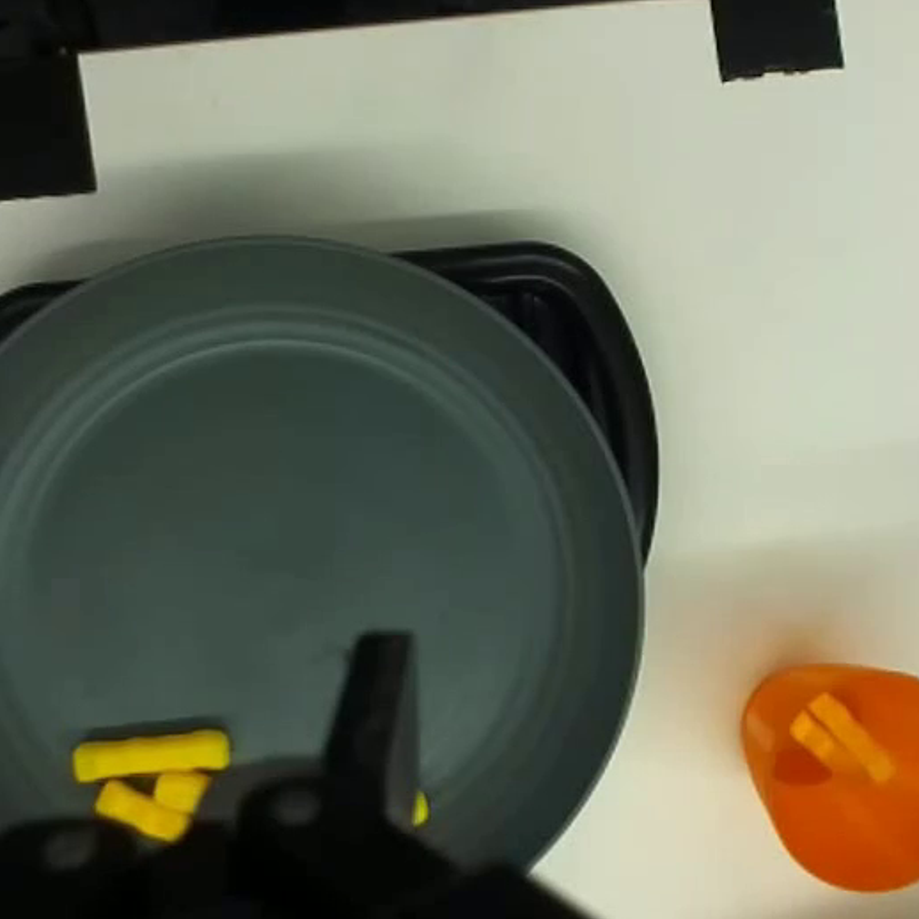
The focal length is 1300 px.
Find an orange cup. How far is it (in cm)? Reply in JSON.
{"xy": [864, 753], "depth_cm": 43.9}
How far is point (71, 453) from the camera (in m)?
0.47
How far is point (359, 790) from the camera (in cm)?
12.1
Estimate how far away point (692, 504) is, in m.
0.51
